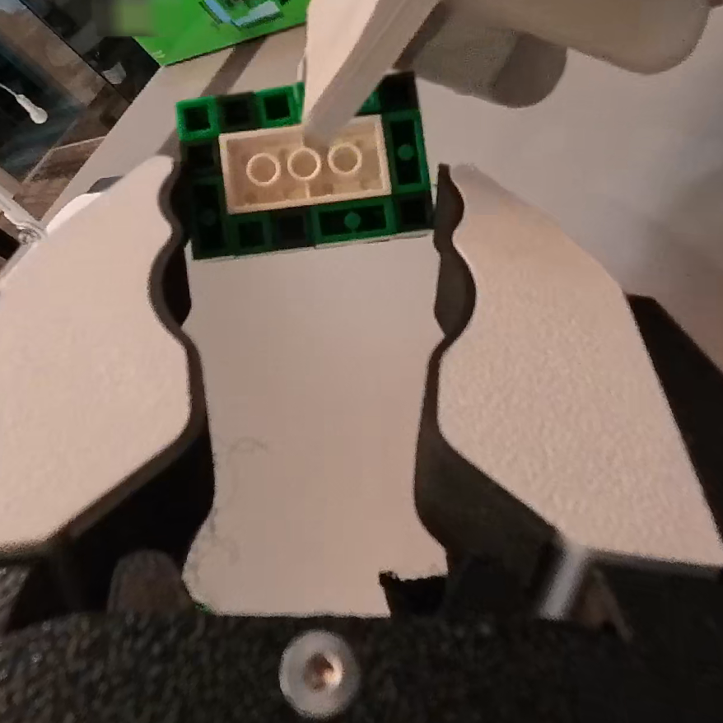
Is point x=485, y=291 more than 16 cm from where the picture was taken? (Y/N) N
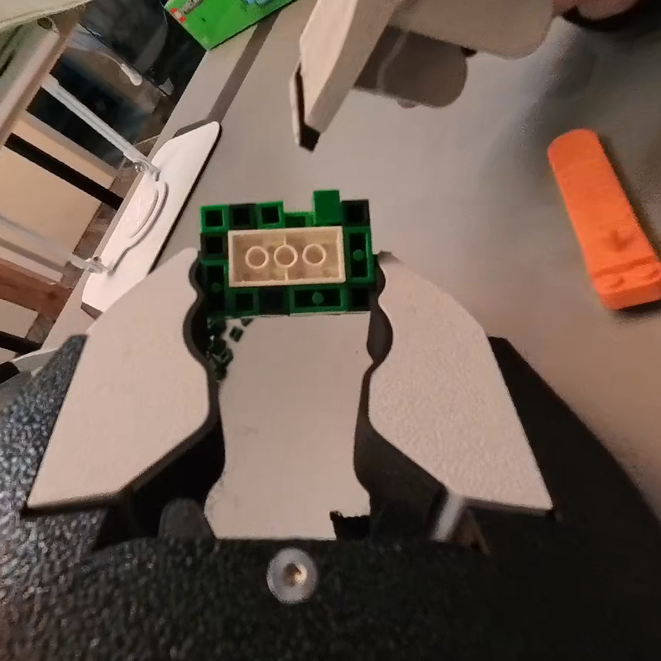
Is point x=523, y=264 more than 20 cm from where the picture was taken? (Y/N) N
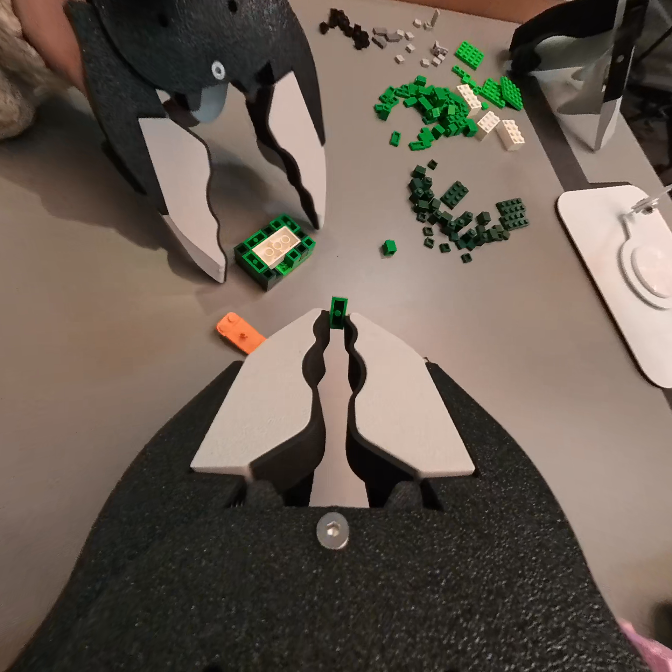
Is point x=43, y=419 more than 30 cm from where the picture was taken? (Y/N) N
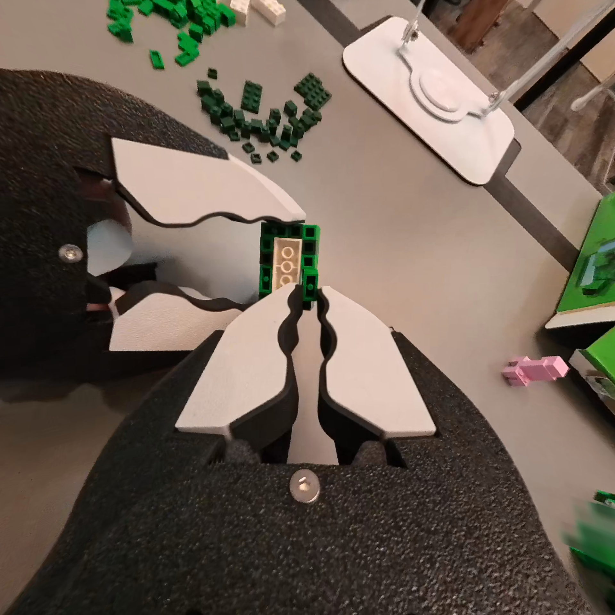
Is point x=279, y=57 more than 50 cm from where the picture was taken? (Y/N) N
